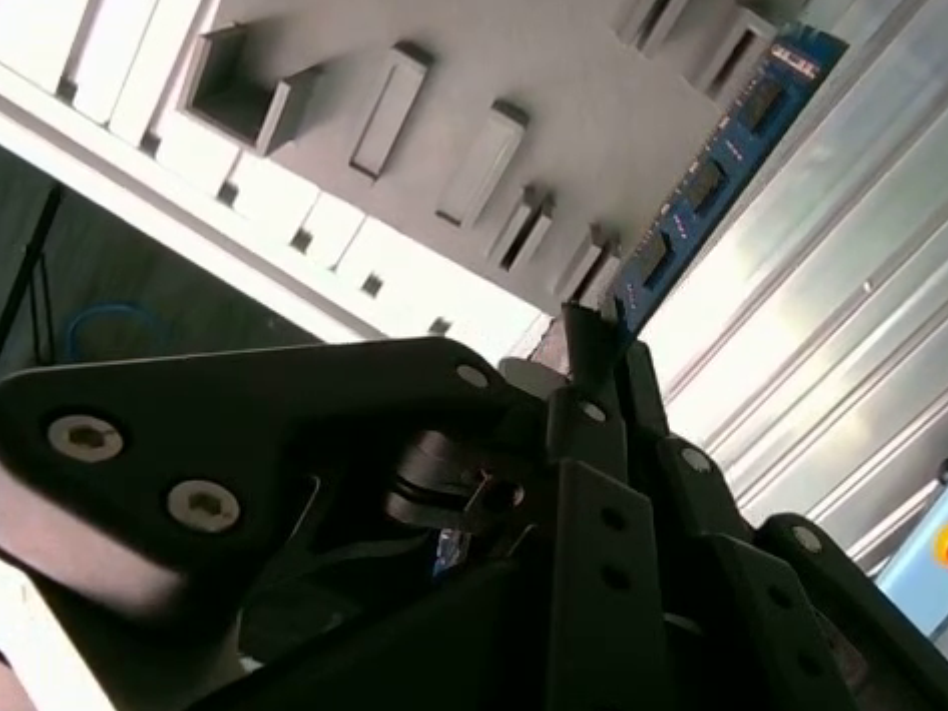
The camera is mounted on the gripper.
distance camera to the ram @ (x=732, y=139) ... 0.15 metres
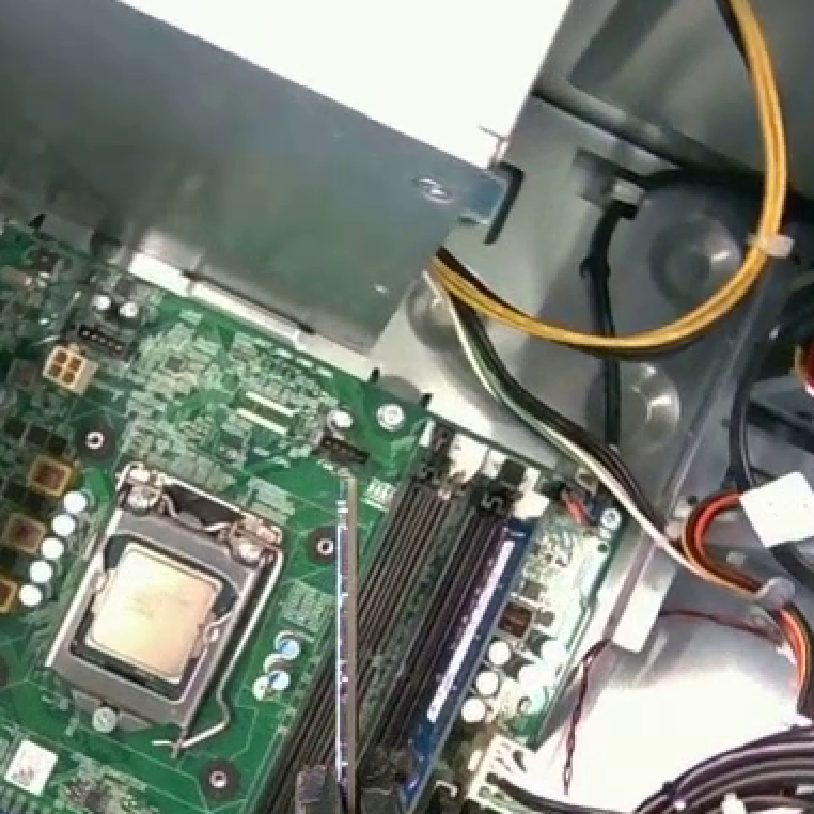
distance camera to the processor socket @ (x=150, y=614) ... 0.24 metres
